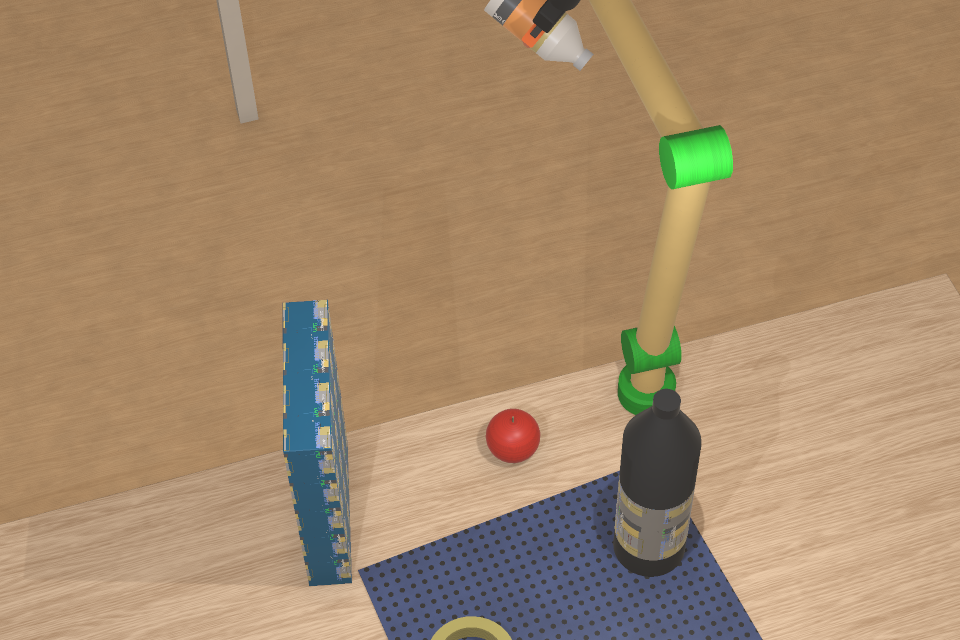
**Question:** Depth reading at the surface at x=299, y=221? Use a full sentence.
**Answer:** The surface at x=299, y=221 lies at roughly 3.57 m from the camera.

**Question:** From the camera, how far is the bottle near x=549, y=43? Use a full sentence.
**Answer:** The bottle near x=549, y=43 lies at roughly 2.36 m from the camera.

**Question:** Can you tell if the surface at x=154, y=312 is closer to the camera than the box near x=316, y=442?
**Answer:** No.

